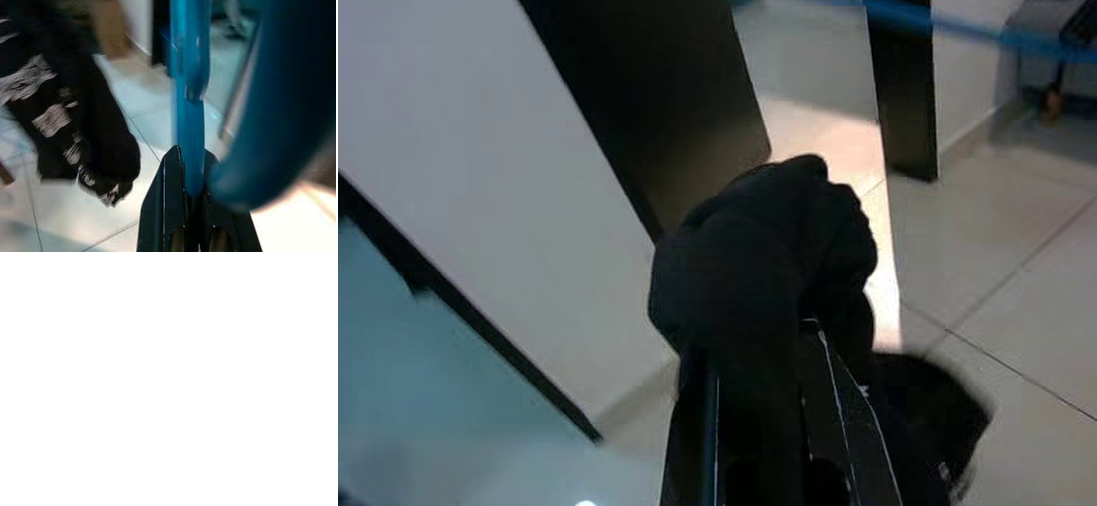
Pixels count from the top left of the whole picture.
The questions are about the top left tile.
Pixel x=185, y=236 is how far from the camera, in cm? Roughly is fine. About 7 cm.
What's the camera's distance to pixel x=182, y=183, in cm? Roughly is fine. About 8 cm.
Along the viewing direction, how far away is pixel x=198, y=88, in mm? About 68 mm.
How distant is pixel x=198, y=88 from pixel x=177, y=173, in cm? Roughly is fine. About 3 cm.
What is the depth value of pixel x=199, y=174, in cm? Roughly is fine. About 7 cm.
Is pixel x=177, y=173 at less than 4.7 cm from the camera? Nope.
